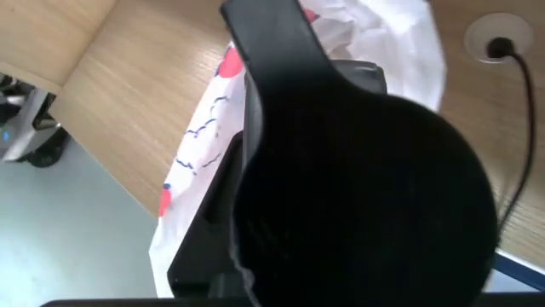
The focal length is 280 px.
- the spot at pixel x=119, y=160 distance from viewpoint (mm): 380
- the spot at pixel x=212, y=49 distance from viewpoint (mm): 384
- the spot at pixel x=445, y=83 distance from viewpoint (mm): 279
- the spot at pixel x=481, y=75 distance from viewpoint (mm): 271
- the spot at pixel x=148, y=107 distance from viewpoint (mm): 391
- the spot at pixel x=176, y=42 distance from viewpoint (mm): 411
